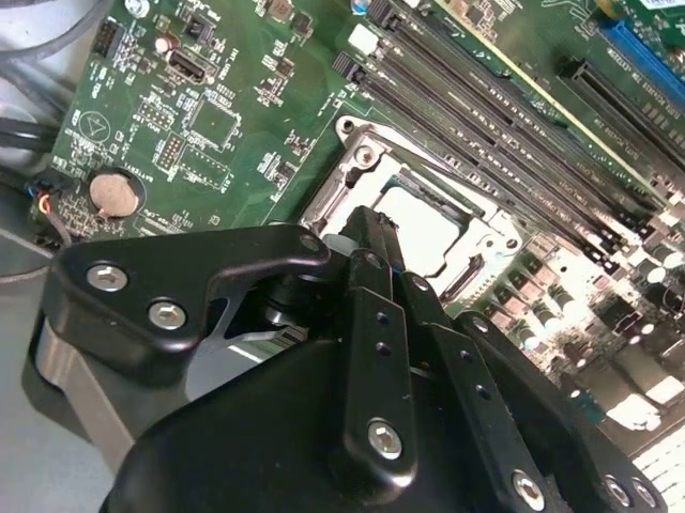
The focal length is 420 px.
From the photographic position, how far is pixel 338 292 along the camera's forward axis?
0.113 metres

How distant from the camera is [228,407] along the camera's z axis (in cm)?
6.4

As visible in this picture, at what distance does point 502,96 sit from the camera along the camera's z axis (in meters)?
0.169

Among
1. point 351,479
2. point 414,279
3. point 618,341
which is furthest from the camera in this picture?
point 618,341

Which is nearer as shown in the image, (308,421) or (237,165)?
(308,421)

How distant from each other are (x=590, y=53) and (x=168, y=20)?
0.538 ft

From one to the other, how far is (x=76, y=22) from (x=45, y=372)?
0.161 metres

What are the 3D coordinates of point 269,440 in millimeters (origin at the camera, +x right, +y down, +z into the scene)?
(-11, 27, 62)

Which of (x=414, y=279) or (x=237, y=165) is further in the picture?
(x=237, y=165)

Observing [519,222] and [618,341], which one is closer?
[519,222]

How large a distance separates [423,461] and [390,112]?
139 mm

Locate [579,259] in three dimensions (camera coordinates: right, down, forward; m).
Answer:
(0.118, 0.002, 0.208)

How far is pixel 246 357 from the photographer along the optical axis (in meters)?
0.217

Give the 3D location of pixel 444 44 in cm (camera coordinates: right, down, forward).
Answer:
(3.9, -8.0, 15.9)

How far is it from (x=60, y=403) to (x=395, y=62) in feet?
0.496

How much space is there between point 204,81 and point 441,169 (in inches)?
4.11

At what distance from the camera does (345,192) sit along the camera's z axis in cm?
18.3

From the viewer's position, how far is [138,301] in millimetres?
69

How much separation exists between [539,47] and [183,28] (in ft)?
0.451

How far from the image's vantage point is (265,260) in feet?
0.320

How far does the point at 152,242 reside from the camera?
8.3cm

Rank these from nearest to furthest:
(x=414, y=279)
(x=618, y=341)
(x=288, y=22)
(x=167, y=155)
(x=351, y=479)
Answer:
(x=351, y=479)
(x=414, y=279)
(x=288, y=22)
(x=167, y=155)
(x=618, y=341)

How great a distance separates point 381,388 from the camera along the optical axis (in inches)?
2.84
